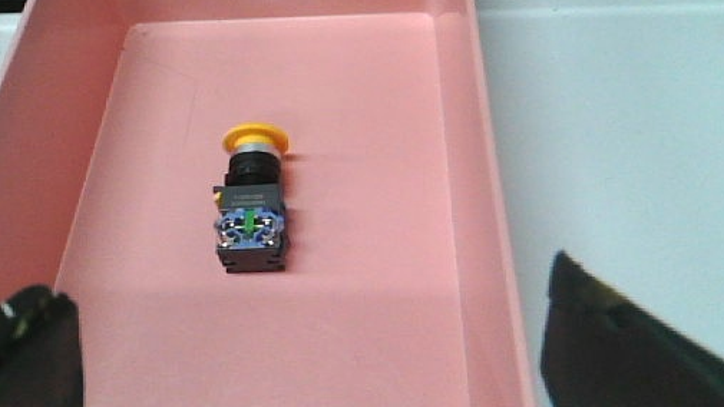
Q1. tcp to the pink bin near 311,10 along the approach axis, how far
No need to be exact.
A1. 39 centimeters.

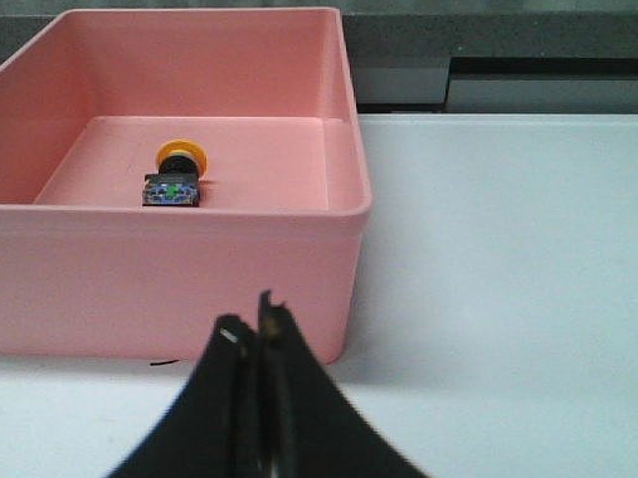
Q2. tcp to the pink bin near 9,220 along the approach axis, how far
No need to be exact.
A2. 16 centimeters.

